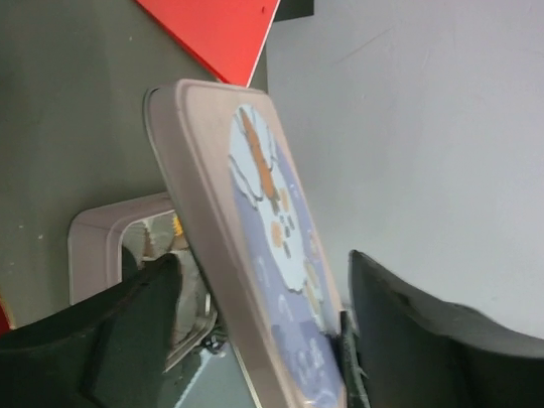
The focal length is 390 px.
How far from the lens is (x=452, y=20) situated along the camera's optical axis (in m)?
0.62

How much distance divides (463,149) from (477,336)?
69.4 centimetres

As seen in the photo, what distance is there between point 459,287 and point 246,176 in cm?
77.6

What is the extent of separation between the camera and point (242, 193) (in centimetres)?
14.3

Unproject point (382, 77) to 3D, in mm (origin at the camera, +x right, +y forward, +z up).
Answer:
(191, 690, 220)

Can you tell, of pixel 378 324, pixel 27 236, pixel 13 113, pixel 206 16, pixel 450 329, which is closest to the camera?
pixel 450 329

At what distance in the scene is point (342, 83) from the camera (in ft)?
2.36

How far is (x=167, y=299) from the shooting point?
0.13 m

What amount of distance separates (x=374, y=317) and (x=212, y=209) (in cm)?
5.6

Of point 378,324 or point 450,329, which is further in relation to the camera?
point 378,324

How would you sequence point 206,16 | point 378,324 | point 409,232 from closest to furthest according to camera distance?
1. point 378,324
2. point 206,16
3. point 409,232

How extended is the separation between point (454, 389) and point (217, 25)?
0.49 meters

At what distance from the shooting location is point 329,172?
0.80 m

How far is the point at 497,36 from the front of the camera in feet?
1.98

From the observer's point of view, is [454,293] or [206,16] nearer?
[206,16]

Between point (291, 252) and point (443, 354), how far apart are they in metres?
0.12

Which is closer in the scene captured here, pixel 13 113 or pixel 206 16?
pixel 13 113

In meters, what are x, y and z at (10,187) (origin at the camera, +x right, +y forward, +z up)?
(-0.195, 0.286, 0.012)

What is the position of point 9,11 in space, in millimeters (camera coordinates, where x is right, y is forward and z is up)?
(-183, 268, 134)

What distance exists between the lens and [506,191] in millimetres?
690

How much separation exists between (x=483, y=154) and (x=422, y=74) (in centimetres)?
17.2

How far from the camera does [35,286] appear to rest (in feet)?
1.04

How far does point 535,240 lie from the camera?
70.6 cm
